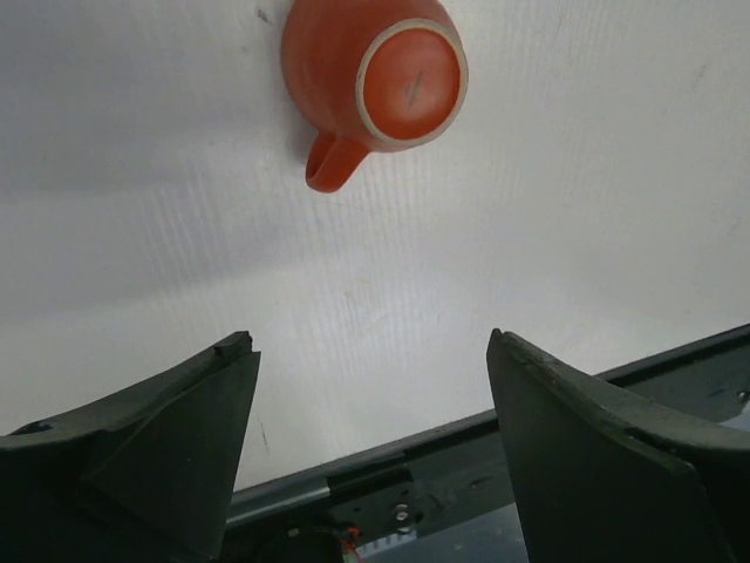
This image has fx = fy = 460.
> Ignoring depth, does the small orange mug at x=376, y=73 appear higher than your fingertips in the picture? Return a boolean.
True
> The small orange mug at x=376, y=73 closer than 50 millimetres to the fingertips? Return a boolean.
False
